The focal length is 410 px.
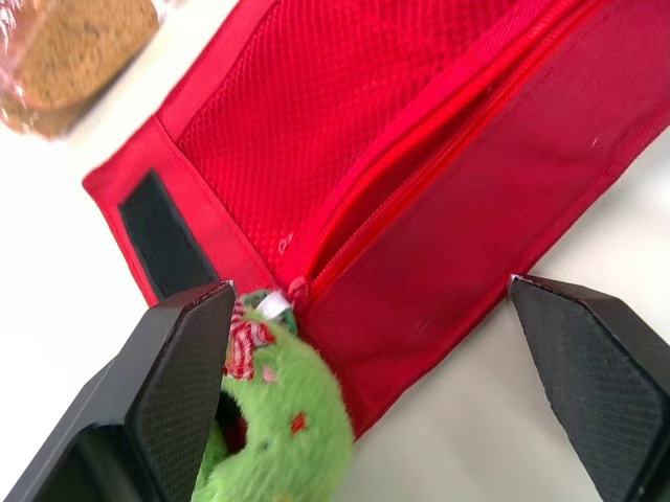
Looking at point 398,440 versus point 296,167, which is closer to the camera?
point 398,440

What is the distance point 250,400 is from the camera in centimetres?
8.9

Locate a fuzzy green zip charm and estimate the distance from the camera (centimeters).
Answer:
(278, 429), 8.6 centimeters

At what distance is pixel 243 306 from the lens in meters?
0.101

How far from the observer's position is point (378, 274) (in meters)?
0.103

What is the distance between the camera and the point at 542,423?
8.9cm

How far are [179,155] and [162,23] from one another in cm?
19.1

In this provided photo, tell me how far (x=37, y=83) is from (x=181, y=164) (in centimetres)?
18.3

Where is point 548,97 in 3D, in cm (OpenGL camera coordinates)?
(5.0, 3.7, -9.7)

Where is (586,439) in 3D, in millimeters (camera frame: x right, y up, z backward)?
(45, -34, -73)

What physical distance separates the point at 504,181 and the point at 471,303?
3.2 centimetres

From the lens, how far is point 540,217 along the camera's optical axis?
0.102m

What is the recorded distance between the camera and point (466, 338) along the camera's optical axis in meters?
0.104

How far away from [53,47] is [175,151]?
0.562ft

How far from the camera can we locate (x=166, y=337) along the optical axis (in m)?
0.066

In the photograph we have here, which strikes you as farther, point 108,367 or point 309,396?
point 309,396

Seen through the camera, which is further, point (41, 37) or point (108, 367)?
point (41, 37)

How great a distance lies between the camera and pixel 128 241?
0.185m
